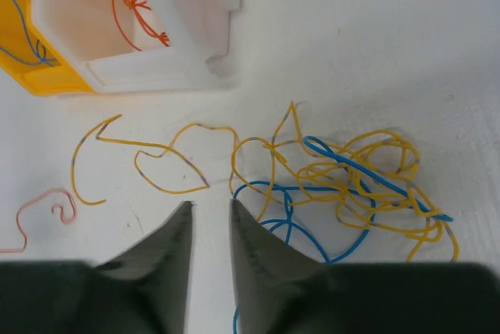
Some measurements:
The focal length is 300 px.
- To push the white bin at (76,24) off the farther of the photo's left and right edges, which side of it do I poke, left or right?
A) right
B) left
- B)
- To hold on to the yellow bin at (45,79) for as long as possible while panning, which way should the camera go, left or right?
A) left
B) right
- A)
